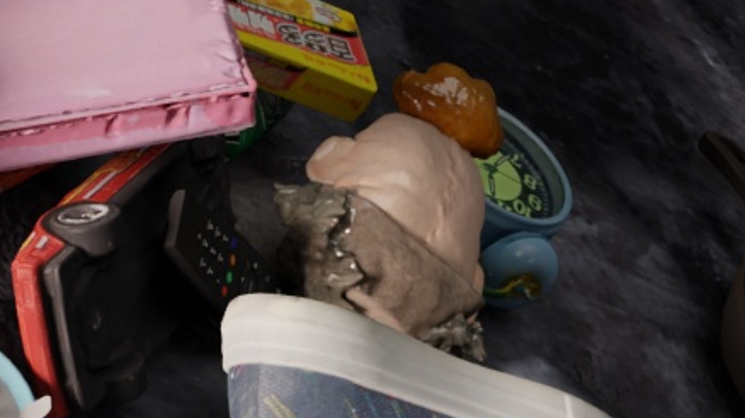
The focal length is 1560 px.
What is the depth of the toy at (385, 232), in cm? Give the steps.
Opposite edges: (442, 66), (443, 351)
Physical span ≈ 14.3 cm
Span in pixels = √((443 - 442)² + (351 - 66)²) = 285 px
Depth = focal length × physical span / span in pixels = 1560 × 14.3 / 285 = 78.3 cm
